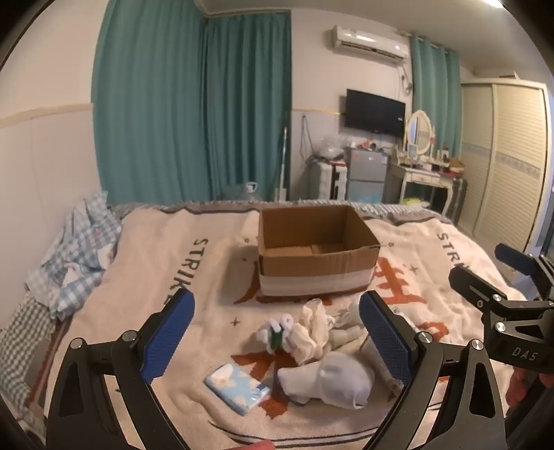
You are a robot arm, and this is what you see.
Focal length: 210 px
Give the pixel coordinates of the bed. (145, 262)
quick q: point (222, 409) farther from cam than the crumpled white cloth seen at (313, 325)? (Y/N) N
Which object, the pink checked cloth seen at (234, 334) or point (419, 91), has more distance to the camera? I'd need a view that shows the pink checked cloth, and this one doesn't.
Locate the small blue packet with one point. (237, 388)
